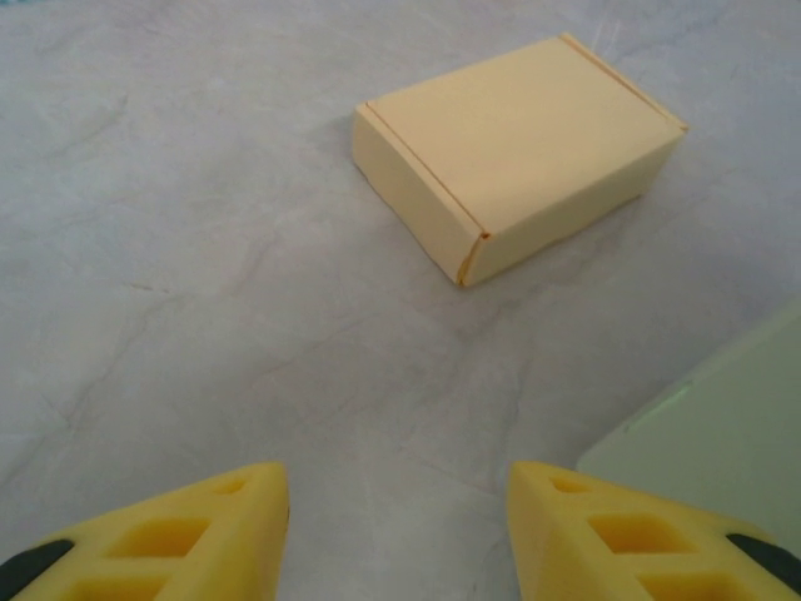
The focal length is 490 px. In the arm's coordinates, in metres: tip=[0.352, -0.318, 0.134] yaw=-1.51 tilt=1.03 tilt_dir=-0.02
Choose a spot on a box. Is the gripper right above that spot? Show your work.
Box: at (505, 153)
Where the gripper would land: (361, 553)
Error right in the image ≈ 0.064 m
Error up in the image ≈ 0.171 m
Image right, in the arm's axes = (cos(yaw), sin(yaw)) = (cos(-1.51), sin(-1.51)) = (0.061, -0.998)
Image up, in the arm's axes = (-sin(yaw), cos(yaw)) = (0.998, 0.061)
Move = error right × image right + error up × image up = 0.064 × (0.061, -0.998) + 0.171 × (0.998, 0.061) = (0.175, -0.053) m
Goal = tip + move = (0.352, -0.318) + (0.175, -0.053) = (0.527, -0.371) m
Length of the move = √(0.175² + (-0.053)²) = 0.183 m
Lined up (within 0.02 m)? 0.183 ≥ 0.02, so no
